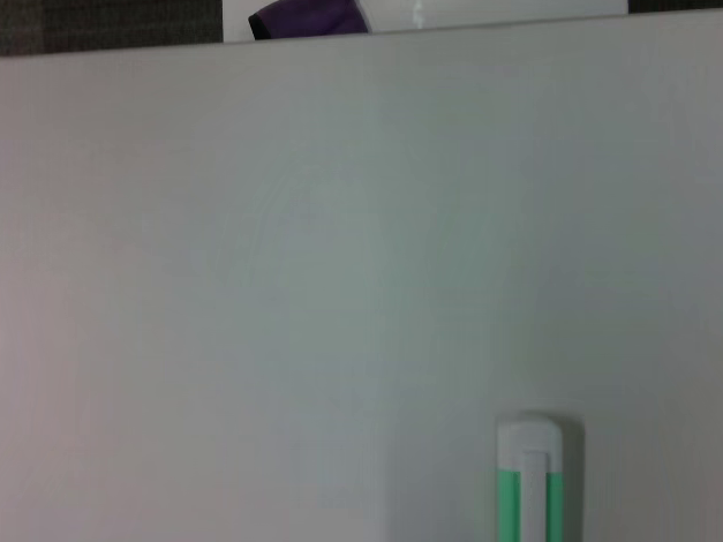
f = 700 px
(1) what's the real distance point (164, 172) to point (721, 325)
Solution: 0.155m
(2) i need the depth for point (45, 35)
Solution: 1.053m
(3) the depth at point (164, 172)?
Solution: 0.199m
